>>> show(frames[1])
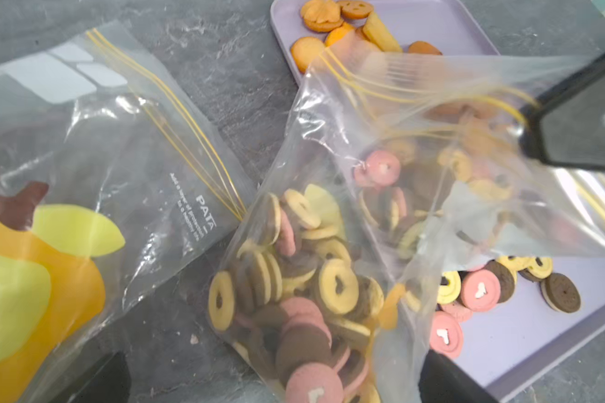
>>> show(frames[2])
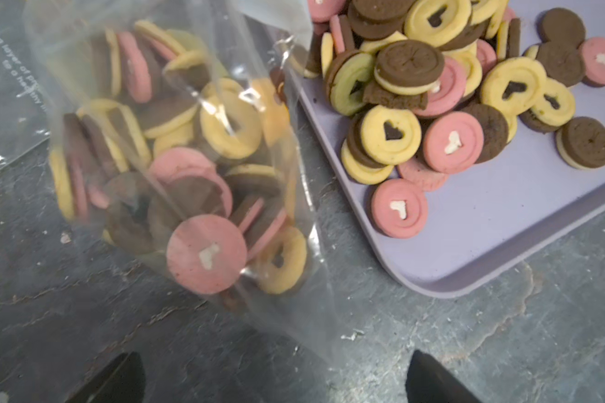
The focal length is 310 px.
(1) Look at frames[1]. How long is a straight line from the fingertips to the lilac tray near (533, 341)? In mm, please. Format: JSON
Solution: {"answer_mm": 239}
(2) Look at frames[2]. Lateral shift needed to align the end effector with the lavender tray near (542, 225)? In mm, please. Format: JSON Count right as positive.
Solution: {"right_mm": 152}
